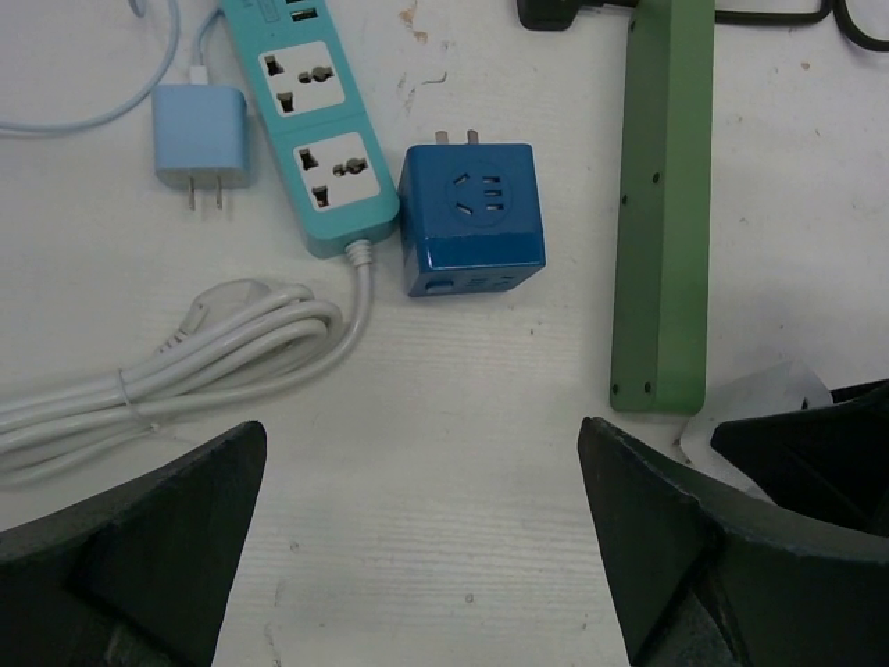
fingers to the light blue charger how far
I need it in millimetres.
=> Around 194 mm.
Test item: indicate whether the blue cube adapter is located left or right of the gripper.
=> Right.
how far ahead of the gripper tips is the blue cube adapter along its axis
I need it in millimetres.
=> Around 118 mm.
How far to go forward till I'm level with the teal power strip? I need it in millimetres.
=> Around 169 mm.
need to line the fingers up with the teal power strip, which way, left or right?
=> Left.
